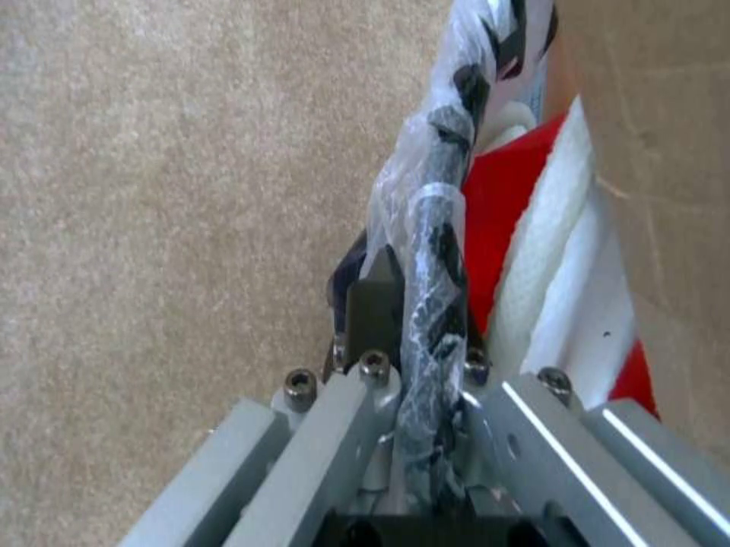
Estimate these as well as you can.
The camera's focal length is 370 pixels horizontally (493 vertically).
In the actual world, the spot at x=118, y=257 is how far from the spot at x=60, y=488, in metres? 0.154m
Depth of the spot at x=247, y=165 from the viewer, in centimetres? 39.4cm
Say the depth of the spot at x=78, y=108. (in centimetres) 36.9cm
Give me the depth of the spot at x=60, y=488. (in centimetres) 30.1cm
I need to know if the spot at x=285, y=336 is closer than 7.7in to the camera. no
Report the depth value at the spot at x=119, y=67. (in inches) 15.2in
